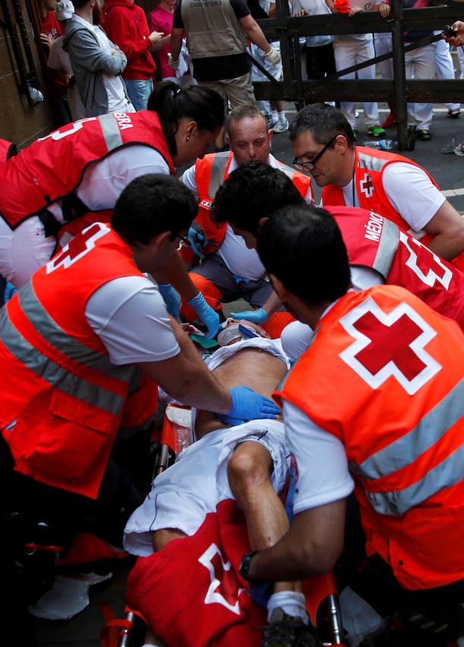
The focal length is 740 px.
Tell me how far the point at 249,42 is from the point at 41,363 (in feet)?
22.0

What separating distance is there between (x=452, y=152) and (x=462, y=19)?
1255 millimetres

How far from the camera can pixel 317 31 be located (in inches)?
321

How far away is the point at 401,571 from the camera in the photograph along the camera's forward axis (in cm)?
195

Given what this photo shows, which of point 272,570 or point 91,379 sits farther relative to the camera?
point 91,379

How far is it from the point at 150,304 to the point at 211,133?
3.97 ft

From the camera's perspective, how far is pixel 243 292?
4302mm

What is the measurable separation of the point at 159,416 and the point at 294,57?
19.7 ft

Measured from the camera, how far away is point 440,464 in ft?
5.91

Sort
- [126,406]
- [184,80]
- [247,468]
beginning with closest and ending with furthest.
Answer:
[247,468]
[126,406]
[184,80]

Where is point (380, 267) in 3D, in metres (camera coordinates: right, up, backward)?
(0.49, 0.19, -2.45)

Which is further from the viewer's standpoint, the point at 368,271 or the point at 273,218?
the point at 368,271

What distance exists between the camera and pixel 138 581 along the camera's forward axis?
7.10 feet

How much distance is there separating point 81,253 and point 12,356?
0.39 metres

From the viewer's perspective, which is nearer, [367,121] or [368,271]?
[368,271]

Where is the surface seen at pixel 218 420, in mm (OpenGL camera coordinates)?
(-50, -369, -2817)

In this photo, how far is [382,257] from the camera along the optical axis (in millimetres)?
2462

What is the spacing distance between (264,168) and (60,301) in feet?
3.68

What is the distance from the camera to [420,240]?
3.21 m

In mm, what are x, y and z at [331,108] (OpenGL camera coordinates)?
(443, 959, -3310)

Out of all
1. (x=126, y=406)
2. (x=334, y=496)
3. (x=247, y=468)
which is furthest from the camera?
(x=126, y=406)

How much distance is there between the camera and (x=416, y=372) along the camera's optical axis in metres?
1.81

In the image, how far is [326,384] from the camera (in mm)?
1759
